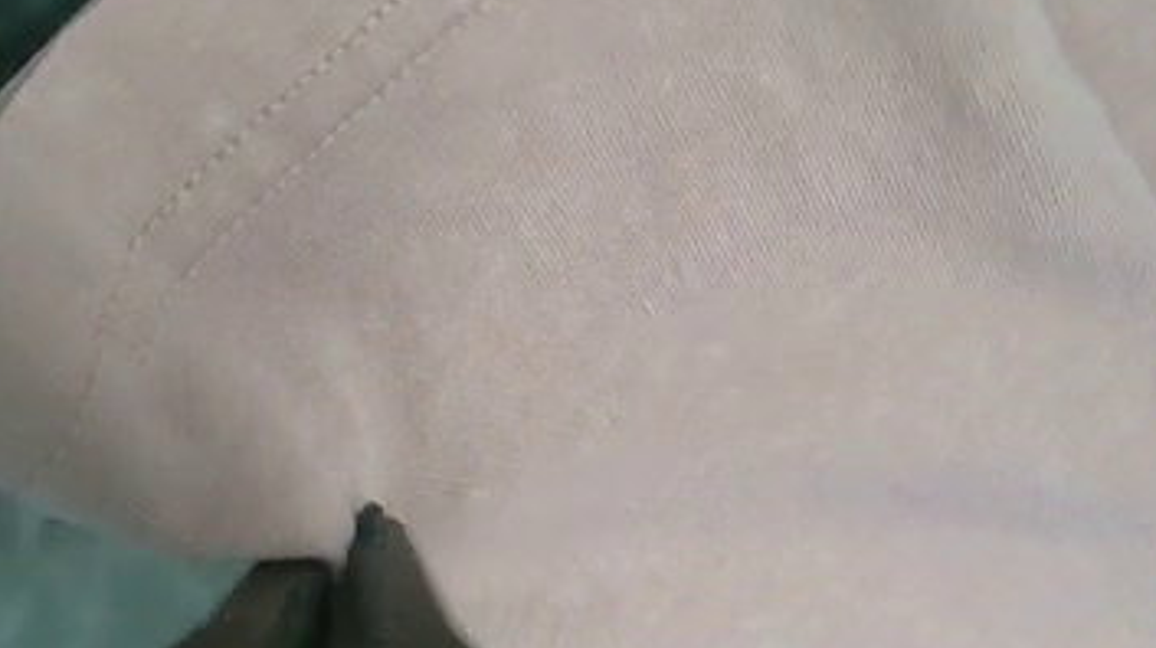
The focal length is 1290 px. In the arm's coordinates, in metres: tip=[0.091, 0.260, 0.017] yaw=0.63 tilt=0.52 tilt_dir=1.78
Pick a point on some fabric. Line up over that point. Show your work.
Fabric: pixel (761, 139)
Spot straight below the gripper: (342, 545)
Offset right in the picture ≈ 0.055 m
Offset up in the picture ≈ 0.042 m
Picture right, in the arm's axes = (cos(yaw), sin(yaw)) = (cos(0.63), sin(0.63)) = (0.808, 0.589)
Picture up, in the arm's axes = (-sin(yaw), cos(yaw)) = (-0.589, 0.808)
Move = offset right * picture right + offset up * picture up = 0.055 * (0.808, 0.589) + 0.042 * (-0.589, 0.808) = (0.020, 0.066) m
Target = tip + move = (0.091, 0.260) + (0.020, 0.066) = (0.111, 0.326) m
Distance to move = sqrt(0.020^2 + 0.066^2) = 0.069 m
Lined up to begin with (within 0.02 m)? 0.069 >= 0.02, so no
